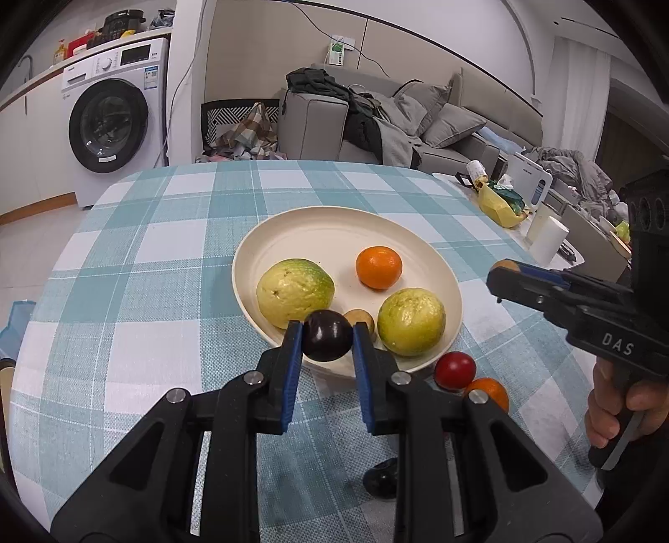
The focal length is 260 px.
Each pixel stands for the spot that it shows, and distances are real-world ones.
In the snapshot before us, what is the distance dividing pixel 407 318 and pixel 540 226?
0.700 m

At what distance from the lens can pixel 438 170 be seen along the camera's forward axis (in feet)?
4.362

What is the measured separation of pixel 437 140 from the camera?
1.407 meters

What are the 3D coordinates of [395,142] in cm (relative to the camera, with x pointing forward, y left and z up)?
(112.4, -33.2, 58.3)

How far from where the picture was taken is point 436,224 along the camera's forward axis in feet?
1.185

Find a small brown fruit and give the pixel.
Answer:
[360,318]

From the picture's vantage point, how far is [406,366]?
0.522 ft

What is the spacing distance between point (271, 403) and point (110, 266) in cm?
23.5

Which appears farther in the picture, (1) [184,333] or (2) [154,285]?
(2) [154,285]

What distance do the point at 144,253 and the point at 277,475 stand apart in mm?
231

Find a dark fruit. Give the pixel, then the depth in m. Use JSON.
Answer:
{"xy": [380, 476], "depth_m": 0.096}

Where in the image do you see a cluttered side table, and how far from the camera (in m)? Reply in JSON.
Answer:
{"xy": [543, 217], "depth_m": 0.539}

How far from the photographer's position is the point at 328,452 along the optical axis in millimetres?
120

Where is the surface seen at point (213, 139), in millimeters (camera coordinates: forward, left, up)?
(1461, 761, 823)

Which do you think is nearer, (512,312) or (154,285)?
(154,285)

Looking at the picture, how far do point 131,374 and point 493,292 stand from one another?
0.247 metres

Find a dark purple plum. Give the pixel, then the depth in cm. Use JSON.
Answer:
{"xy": [326, 344], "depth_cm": 11.4}

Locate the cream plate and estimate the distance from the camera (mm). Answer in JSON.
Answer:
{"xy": [293, 217], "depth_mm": 262}

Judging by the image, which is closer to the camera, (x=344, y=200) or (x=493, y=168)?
(x=344, y=200)

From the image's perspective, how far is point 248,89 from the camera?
4.479 ft

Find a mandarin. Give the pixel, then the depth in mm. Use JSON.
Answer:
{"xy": [379, 267], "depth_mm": 210}

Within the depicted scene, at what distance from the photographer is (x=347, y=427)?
0.135 meters

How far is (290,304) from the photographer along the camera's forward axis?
6.02 inches
